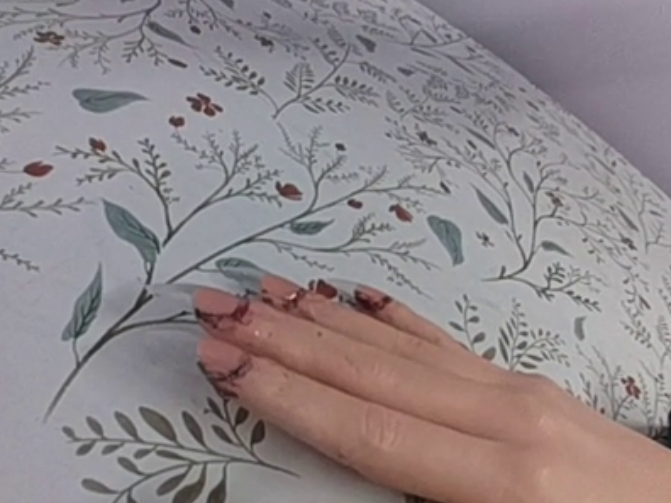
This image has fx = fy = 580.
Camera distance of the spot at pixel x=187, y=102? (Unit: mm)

approximately 242 mm

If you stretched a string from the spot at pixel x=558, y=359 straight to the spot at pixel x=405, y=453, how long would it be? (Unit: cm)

approximately 12.9 cm

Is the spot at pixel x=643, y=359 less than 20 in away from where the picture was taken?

yes

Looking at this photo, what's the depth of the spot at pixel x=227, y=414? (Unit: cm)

approximately 14.2 cm

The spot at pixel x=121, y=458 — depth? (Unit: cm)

approximately 11.9 cm

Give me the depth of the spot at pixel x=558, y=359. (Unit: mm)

approximately 230 mm

